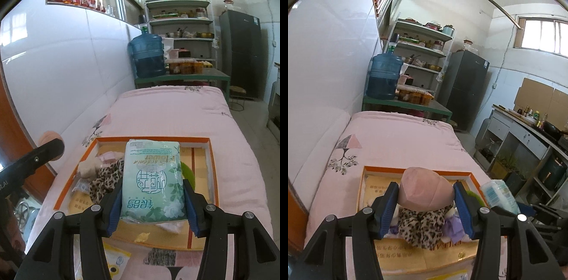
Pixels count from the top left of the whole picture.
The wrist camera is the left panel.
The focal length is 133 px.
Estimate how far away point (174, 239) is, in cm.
16.8
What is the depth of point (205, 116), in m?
0.417
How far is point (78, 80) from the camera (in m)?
0.398
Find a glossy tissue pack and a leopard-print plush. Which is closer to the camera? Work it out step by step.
Glossy tissue pack: pixel (152, 183), depth ≈ 10.0 cm
Leopard-print plush: pixel (107, 181), depth ≈ 20.2 cm
Compare the depths: 10.0 < 20.2
Closer to the camera: glossy tissue pack
